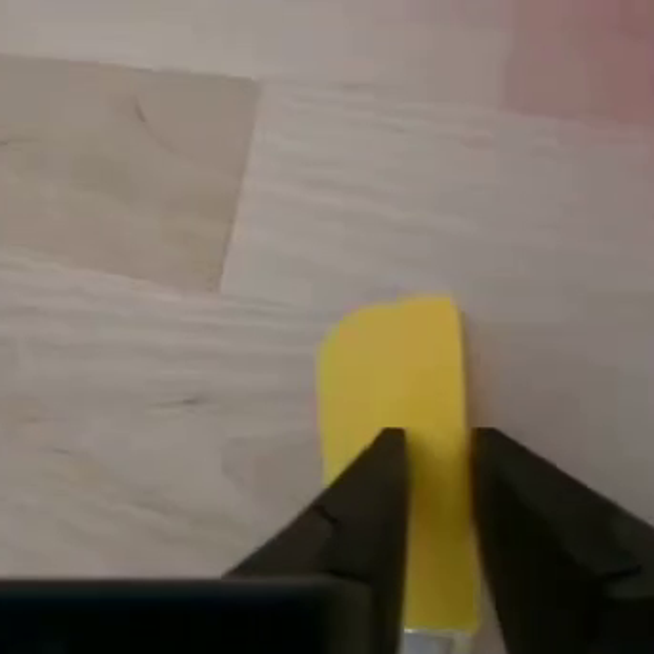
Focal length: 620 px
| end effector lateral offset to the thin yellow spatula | Left: 0.8 centimeters |
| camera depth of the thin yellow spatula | 11.1 centimeters |
